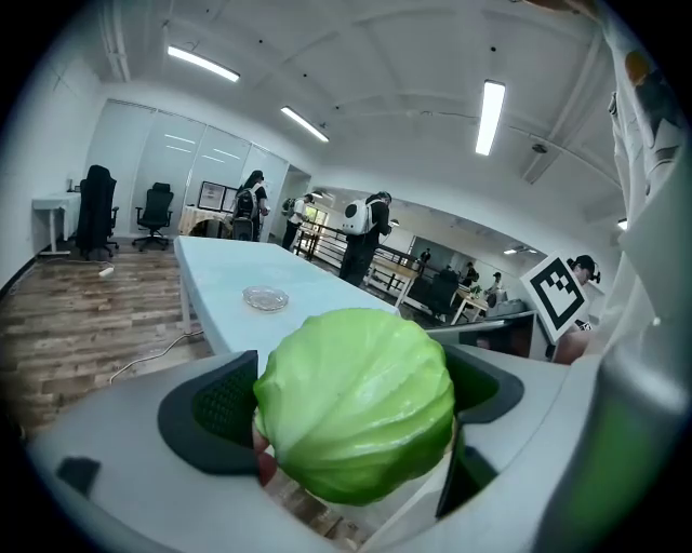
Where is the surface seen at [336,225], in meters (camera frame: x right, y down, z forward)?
(-0.389, -1.660, 5.452)

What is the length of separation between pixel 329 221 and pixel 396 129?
138.03 inches

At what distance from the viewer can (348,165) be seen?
393.9 centimetres

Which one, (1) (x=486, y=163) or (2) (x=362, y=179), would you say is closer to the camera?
(1) (x=486, y=163)

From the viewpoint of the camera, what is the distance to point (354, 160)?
150.89 inches

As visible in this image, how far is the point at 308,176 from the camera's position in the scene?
449.0 cm

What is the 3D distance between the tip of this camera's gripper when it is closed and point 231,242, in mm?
1234

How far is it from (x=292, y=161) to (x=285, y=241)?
226.0 centimetres

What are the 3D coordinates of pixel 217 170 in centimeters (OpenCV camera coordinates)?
(-266.8, -212.7, 248.9)

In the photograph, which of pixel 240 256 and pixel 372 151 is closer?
pixel 240 256

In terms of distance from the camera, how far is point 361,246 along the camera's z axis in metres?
1.77

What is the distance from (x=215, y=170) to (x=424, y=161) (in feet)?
14.39

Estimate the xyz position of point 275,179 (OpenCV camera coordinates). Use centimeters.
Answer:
(-187.6, -241.9, 367.2)

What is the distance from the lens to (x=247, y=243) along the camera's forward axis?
110.1 cm

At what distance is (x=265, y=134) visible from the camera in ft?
9.43

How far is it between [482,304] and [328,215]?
513.9 centimetres

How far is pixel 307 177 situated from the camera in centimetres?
456.1

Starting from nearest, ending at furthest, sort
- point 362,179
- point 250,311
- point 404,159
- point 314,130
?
1. point 250,311
2. point 314,130
3. point 404,159
4. point 362,179

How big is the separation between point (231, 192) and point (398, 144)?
12.087 feet

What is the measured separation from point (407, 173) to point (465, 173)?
48.92 inches

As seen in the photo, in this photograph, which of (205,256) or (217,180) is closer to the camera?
(205,256)

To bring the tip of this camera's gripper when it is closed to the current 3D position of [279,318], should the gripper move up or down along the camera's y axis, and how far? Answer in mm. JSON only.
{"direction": "down", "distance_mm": 85}

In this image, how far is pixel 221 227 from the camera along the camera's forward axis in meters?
2.53

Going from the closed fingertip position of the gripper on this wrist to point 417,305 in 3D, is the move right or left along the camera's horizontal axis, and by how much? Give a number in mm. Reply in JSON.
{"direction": "right", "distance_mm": 1459}

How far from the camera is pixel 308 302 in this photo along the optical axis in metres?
0.63

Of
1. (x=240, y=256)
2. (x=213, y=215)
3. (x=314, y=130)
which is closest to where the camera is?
(x=240, y=256)

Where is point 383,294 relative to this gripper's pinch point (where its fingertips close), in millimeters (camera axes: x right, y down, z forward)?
(761, 402, 3417)
